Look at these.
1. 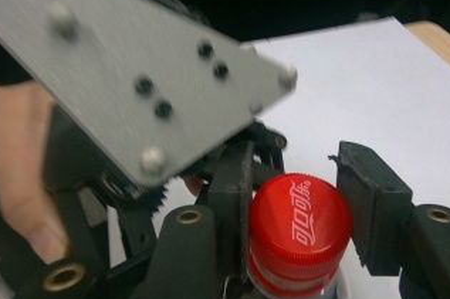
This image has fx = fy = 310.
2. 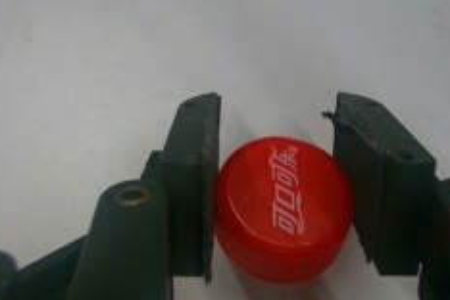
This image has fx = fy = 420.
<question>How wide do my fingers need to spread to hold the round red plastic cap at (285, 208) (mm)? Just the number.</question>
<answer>24</answer>
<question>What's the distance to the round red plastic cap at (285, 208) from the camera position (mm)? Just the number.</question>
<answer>73</answer>
